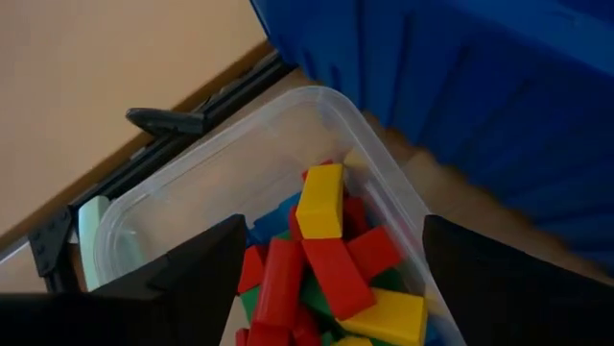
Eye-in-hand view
Can you tell if the point at (401, 140) is closer to the camera than the point at (455, 38)? no
Need the farther of the point at (231, 109) and the point at (289, 43) from the camera. the point at (231, 109)
Quick one: depth of the point at (230, 198)? 13.4 in
Straight-line distance, the point at (279, 285) to the point at (401, 140)? 7.3 in
What's the range from the camera to the point at (279, 285)? 8.9 in
Compute the depth of the point at (472, 314) in camera coordinates. 3.2 in
